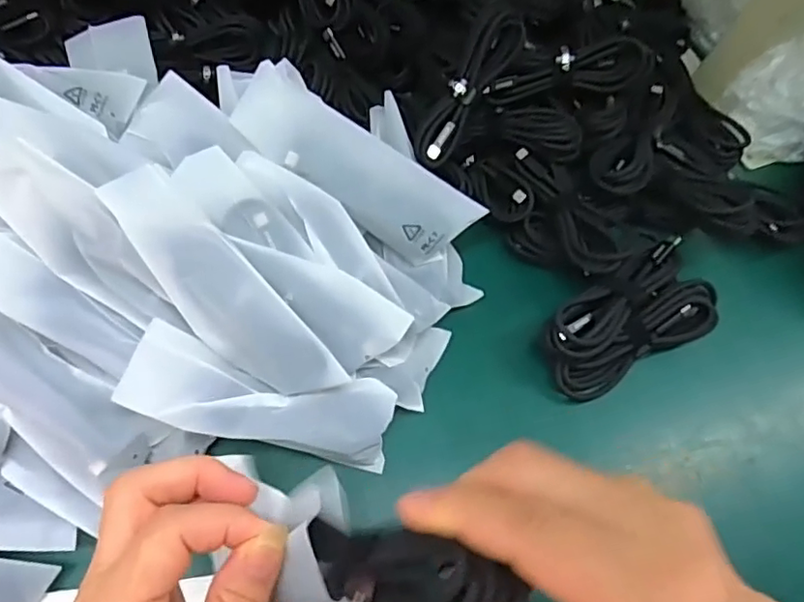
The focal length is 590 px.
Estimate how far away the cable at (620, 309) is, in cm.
37.5
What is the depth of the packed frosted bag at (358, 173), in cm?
36.0
